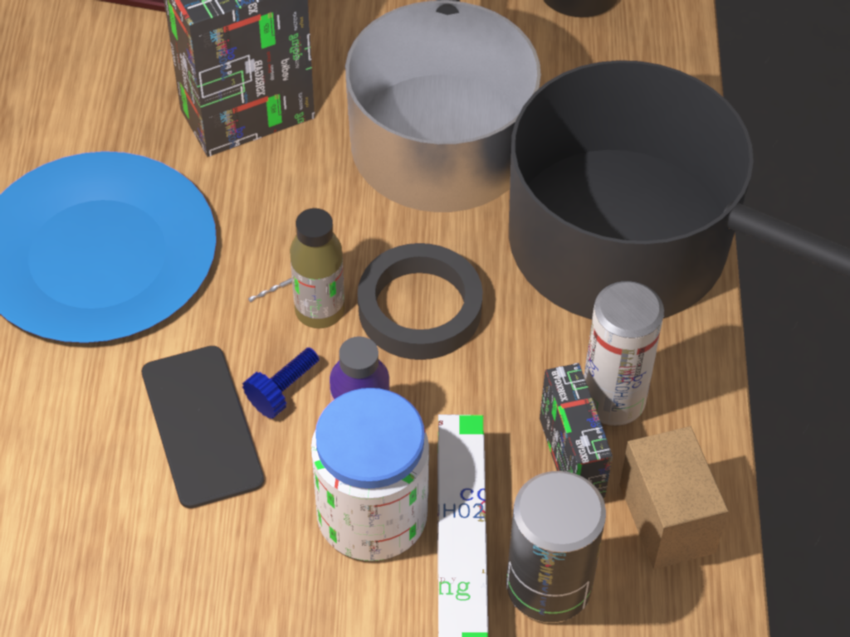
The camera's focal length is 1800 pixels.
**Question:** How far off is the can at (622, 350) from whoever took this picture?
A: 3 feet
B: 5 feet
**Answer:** B

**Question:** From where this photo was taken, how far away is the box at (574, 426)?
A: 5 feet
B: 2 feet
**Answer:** A

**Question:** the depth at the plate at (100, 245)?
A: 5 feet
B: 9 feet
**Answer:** A

